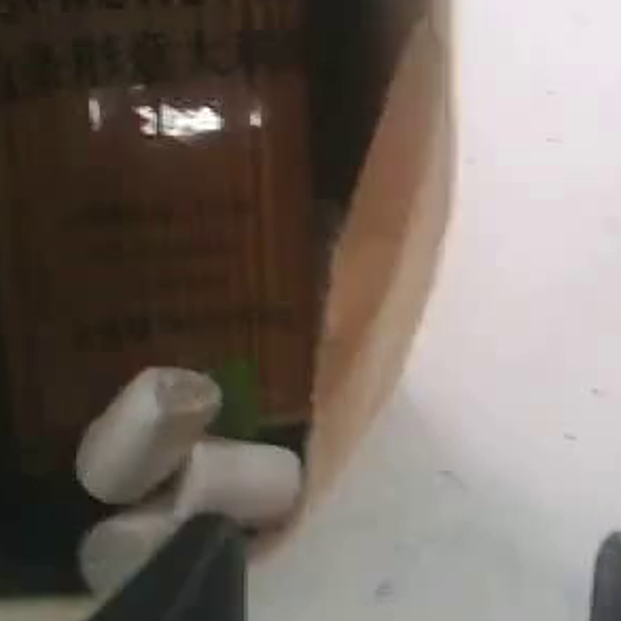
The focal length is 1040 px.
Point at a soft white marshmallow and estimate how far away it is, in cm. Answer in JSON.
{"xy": [138, 444], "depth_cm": 24.9}
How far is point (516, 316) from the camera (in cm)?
44.6
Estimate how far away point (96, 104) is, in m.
0.227
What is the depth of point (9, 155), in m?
0.225
